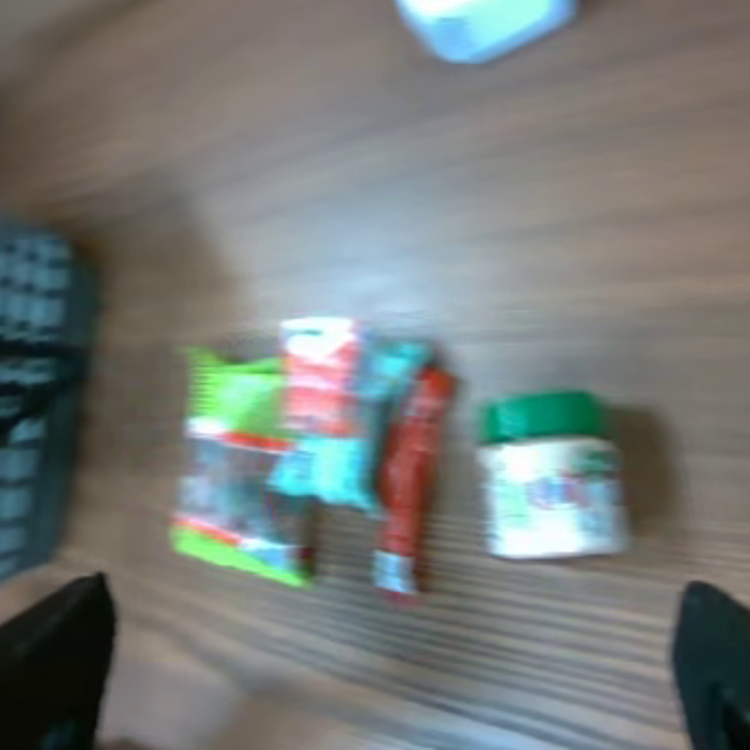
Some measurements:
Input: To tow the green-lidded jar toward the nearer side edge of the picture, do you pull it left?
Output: no
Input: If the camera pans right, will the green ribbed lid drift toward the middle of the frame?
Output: yes
